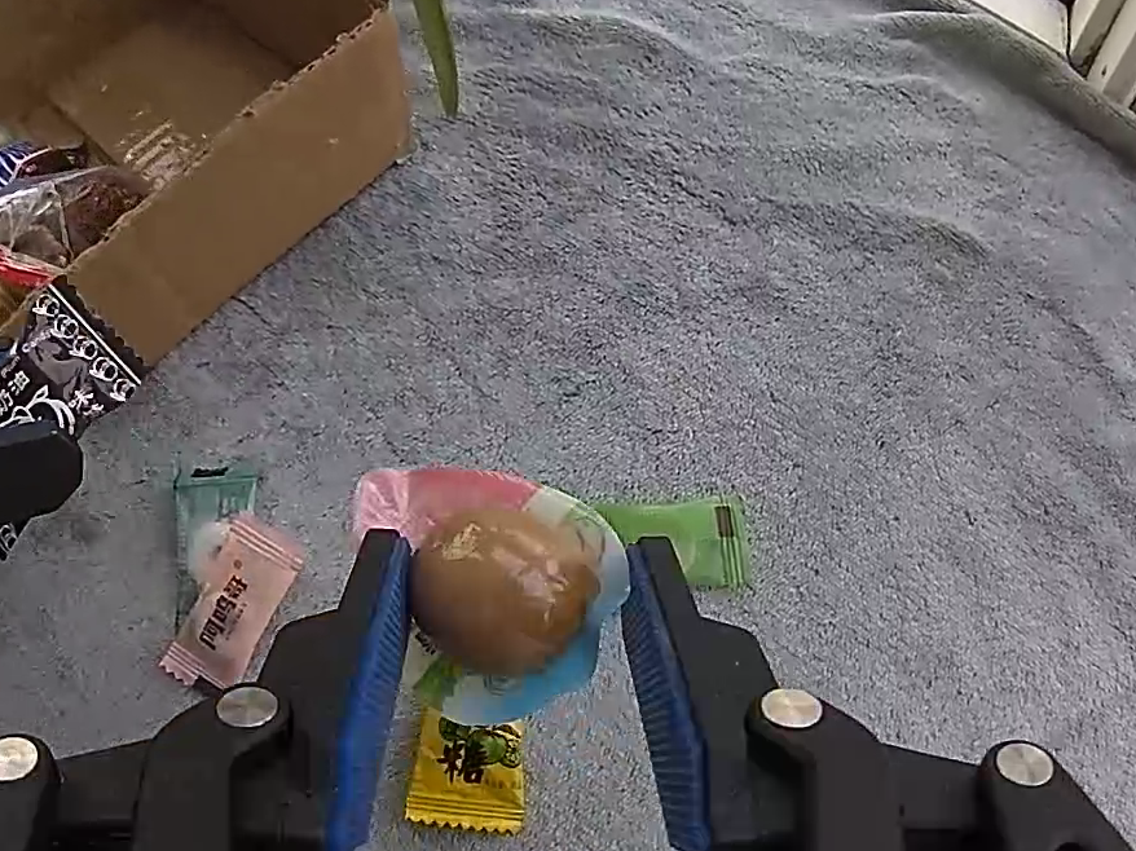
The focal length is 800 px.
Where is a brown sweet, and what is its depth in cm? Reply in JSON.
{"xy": [500, 580], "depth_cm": 10.7}
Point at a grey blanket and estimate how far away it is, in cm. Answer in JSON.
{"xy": [758, 217], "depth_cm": 25.2}
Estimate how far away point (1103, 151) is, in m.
0.268
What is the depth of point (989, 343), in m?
0.226
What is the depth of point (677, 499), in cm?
20.7
